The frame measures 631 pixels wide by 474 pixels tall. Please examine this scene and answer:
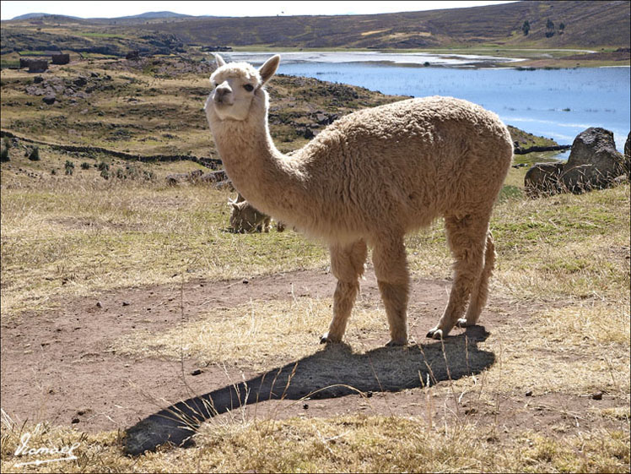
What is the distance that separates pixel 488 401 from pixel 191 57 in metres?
78.7

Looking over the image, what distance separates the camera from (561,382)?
466cm

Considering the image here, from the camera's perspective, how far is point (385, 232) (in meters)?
5.58

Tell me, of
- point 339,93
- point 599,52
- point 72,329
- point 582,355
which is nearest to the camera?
point 582,355

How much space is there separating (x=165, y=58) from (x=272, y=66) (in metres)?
74.1

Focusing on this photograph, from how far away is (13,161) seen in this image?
26.4m

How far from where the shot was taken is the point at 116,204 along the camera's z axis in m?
13.7

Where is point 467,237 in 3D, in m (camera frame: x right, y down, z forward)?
(1.53, 0.00, 6.10)

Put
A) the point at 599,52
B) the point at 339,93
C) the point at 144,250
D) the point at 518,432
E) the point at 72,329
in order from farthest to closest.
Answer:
the point at 599,52 > the point at 339,93 > the point at 144,250 > the point at 72,329 > the point at 518,432

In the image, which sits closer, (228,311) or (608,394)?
(608,394)

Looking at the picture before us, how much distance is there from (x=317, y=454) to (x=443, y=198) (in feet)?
9.67

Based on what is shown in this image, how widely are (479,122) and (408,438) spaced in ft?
10.7

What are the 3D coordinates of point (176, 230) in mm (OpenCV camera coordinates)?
(-2630, -128, 11477)

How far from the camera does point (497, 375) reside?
4957 mm

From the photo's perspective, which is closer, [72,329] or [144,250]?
[72,329]

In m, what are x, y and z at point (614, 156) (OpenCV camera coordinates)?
(6.20, -1.66, 12.55)

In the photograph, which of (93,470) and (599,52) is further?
(599,52)

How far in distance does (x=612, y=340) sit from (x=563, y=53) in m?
73.5

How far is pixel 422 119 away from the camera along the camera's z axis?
19.0ft

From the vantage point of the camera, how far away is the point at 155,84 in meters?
62.0

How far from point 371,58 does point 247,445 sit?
144 feet

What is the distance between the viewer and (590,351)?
5262mm

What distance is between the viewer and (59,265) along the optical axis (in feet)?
31.1
